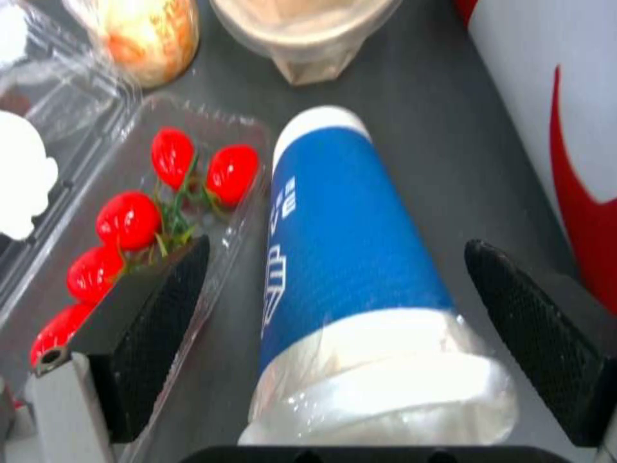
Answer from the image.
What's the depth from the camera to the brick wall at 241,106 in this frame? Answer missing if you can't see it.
missing

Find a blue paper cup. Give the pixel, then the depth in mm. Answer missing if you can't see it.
347,231, 108 mm

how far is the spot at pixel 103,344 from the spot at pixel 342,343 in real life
57 mm

